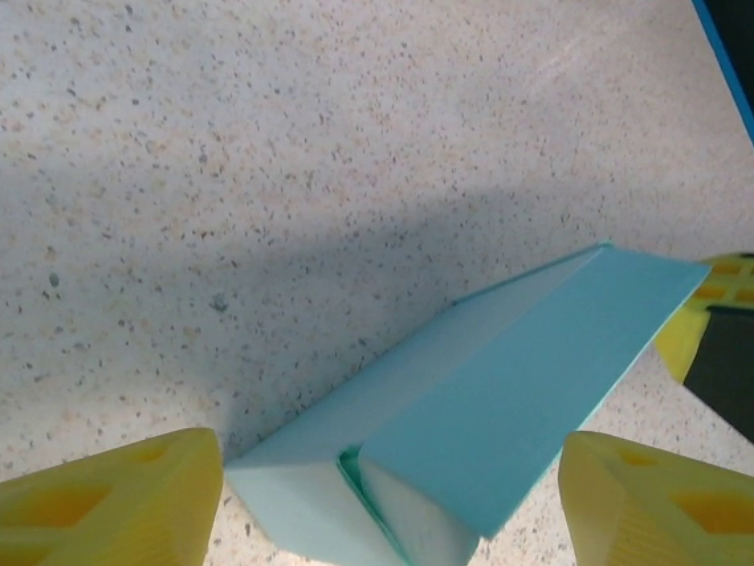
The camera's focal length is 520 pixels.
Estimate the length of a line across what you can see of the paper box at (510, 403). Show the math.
Real span ≈ 18.5 cm
Edges: (297, 553), (706, 267)
Span in the image = √((706 − 297)² + (553 − 267)²) = 499 px
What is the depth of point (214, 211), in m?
0.242
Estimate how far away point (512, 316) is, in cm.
18.7
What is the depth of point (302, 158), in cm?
27.7
